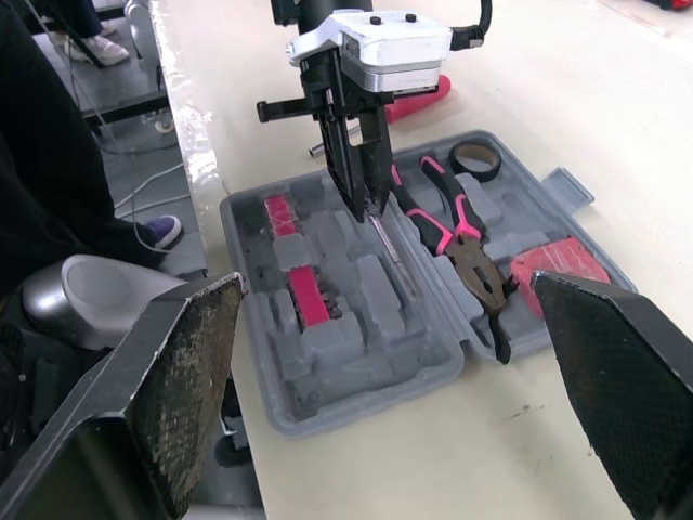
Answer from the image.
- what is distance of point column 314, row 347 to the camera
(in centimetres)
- 27 cm.
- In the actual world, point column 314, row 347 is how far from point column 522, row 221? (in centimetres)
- 18 cm.
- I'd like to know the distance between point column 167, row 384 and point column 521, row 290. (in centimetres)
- 26 cm.
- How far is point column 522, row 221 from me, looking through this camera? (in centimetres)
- 32 cm.
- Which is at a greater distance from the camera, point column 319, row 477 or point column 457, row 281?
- Point column 457, row 281.
